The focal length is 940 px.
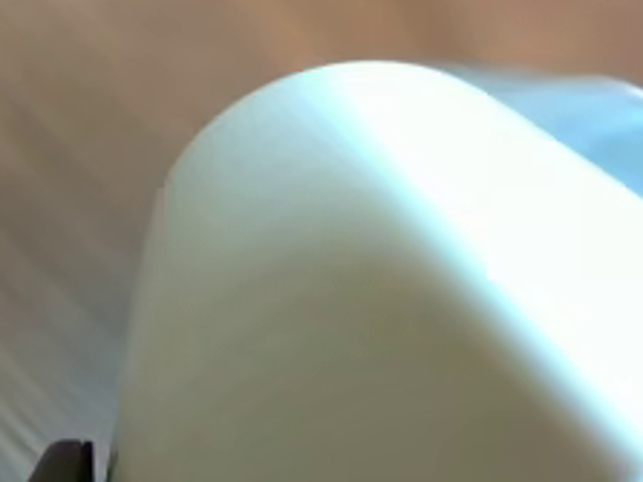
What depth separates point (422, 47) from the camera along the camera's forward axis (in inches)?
11.03

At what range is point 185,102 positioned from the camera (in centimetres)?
25.9

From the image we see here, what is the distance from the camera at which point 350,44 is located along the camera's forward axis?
10.67 inches

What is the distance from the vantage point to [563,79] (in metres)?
0.302

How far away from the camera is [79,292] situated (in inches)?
10.60

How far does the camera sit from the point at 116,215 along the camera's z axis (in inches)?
10.40
